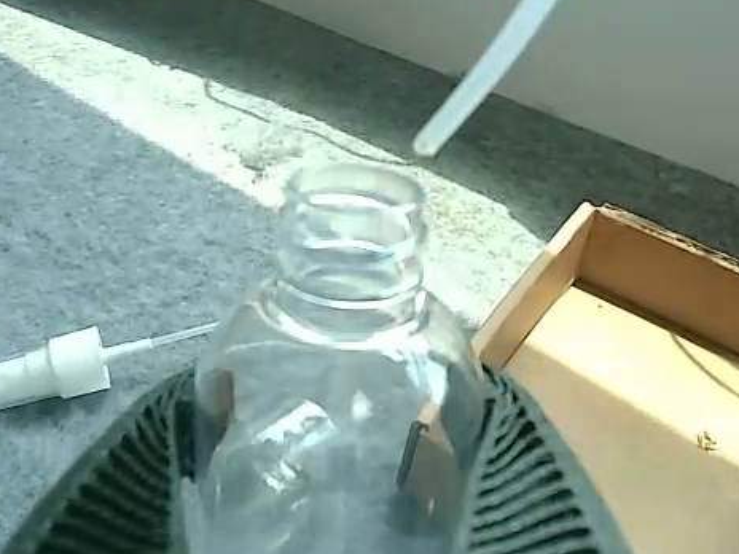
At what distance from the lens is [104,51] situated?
45.5 cm

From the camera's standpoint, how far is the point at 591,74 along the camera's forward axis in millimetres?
432

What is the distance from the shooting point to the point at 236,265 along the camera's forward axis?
319 mm

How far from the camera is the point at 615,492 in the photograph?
0.252m

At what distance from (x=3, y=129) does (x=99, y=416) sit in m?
0.205

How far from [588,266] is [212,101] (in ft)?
0.780

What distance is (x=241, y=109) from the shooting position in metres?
0.421

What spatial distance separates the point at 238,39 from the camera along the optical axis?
491 mm

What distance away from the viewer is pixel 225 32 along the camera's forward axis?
49.8 centimetres

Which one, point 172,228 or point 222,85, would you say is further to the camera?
point 222,85

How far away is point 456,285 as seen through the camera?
1.067ft

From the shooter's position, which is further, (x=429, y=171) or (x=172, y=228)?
(x=429, y=171)

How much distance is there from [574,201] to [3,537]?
0.301 metres

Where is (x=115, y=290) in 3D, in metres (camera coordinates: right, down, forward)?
(-0.106, 0.006, 0.299)

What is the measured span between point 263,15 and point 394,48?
10.5 cm

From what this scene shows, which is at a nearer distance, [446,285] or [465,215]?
[446,285]

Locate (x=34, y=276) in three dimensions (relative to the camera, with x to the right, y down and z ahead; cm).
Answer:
(-14.0, 0.0, 29.9)

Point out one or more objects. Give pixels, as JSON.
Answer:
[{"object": "held bottle", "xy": [344, 298]}]
